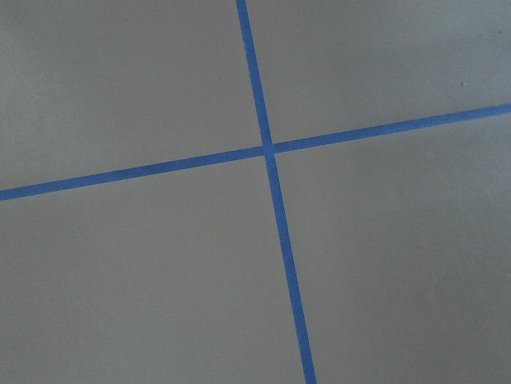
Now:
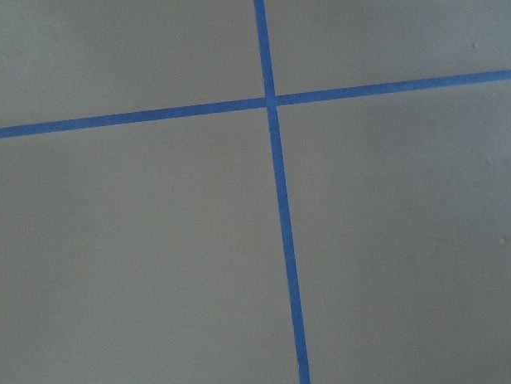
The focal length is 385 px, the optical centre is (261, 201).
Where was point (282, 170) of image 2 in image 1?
[284, 216]
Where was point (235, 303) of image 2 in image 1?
[244, 355]
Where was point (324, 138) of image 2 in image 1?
[323, 182]
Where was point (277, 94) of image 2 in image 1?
[274, 142]
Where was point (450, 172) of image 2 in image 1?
[450, 209]
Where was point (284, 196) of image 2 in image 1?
[287, 242]
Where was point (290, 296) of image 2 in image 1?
[299, 344]
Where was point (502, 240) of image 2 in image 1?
[508, 274]
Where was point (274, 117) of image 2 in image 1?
[272, 164]
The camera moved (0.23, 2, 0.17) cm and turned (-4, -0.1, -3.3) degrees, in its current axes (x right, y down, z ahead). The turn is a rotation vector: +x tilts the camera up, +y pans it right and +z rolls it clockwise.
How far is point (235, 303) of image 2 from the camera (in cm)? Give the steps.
Same point in image 1: (244, 355)
Lens distortion: small
Corrected for the turn = (244, 355) rotated by (4, 0.1, 3.3) degrees = (237, 323)
Parallax in y = 323 - 303 = 20 px
Pixels from centre = 323 - 201 = 122 px
Depth = (focal length × move down - pixels from centre × move ahead) / parallax = (385 × 2 - 122 × 0.17) / 20 = (770 - 20.74) / 20 = 749.26 / 20 = 37.5 cm
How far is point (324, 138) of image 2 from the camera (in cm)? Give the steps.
Same point in image 1: (323, 182)
Lens distortion: small
Corrected for the turn = (323, 182) rotated by (4, 0.1, 3.3) degrees = (326, 159)
Parallax in y = 159 - 138 = 21 px
Pixels from centre = 159 - 201 = -42 px
Depth = (focal length × move down - pixels from centre × move ahead) / parallax = (385 × 2 - (-42) × 0.17) / 21 = (770 - (-7.14)) / 21 = 777.14 / 21 = 37.0 cm
